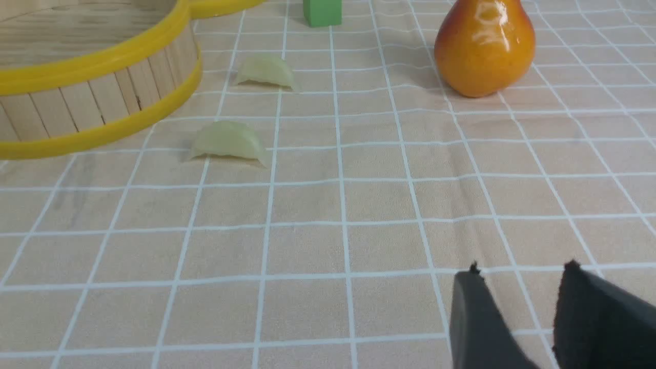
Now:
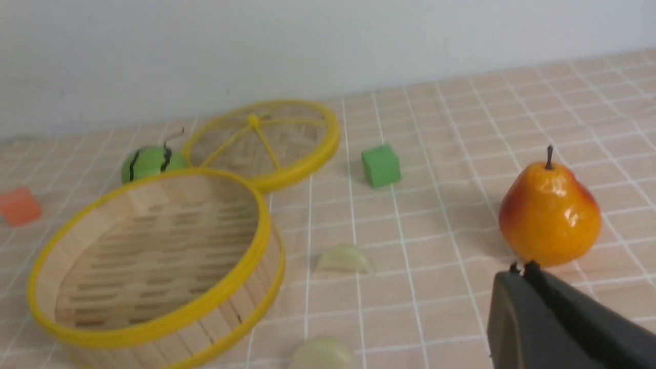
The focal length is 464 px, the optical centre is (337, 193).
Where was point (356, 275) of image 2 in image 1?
[279, 92]
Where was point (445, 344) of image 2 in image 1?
[361, 147]
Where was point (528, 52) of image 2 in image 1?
out of view
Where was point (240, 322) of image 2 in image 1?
[139, 108]
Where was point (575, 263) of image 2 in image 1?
[501, 97]
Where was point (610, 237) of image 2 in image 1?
[539, 81]
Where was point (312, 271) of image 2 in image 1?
[231, 84]
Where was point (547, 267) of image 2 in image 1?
[473, 98]
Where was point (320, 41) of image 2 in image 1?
out of view
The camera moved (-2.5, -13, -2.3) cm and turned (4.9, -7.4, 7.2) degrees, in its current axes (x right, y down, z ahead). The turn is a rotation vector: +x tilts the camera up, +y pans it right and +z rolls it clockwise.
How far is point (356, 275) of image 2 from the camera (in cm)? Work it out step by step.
In image 1: (279, 92)
Lens distortion: small
Corrected for the turn = (279, 92) rotated by (-4.9, 7.4, -7.2) degrees = (330, 138)
Disparity in y = 138 − 275 = -137 px
Pixels from centre = 138 − 193 = -55 px
Depth = (focal length × move down − pixels from centre × move ahead) / disparity = (464 × (-13) − (-55) × (-2.3)) / (-137) = (-6032 − 126.5) / (-137) = -6158.5 / (-137) = 45.0 cm
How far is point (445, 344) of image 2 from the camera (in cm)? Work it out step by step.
In image 1: (361, 147)
Lens distortion: small
Corrected for the turn = (361, 147) rotated by (-4.9, 7.4, -7.2) degrees = (418, 180)
Disparity in y = 180 − 344 = -164 px
Pixels from centre = 180 − 193 = -13 px
Depth = (focal length × move down − pixels from centre × move ahead) / disparity = (464 × (-13) − (-13) × (-2.3)) / (-164) = (-6032 − 29.9) / (-164) = -6061.9 / (-164) = 37.0 cm
